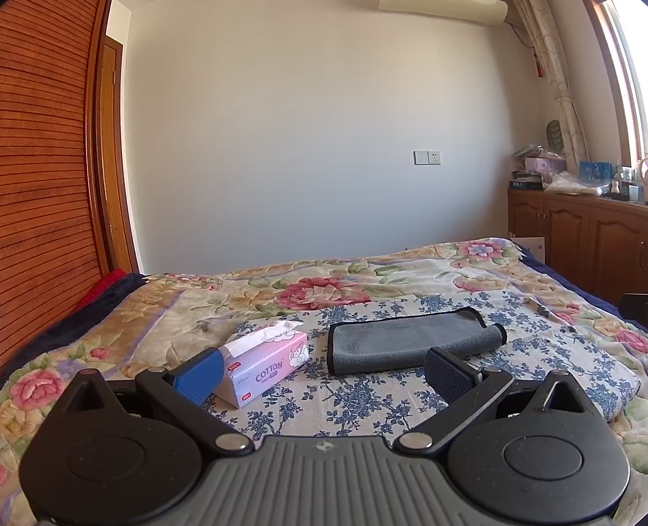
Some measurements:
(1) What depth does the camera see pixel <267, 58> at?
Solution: 1.588 m.
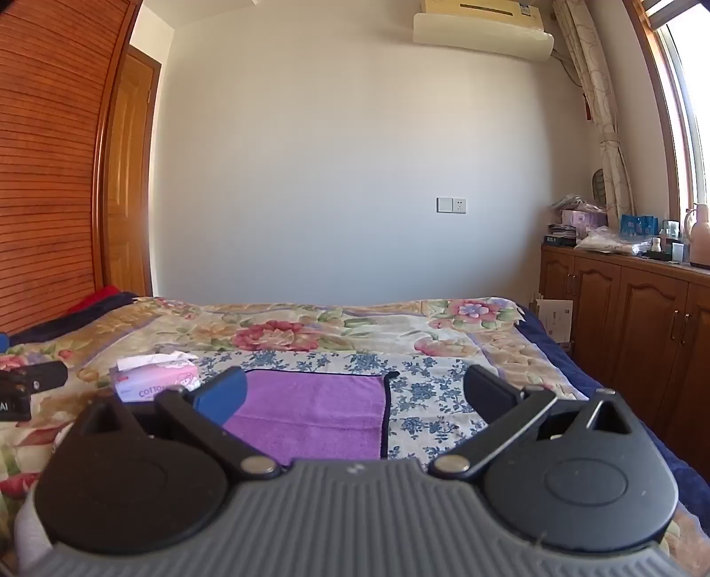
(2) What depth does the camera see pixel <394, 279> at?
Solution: 1.874 m.
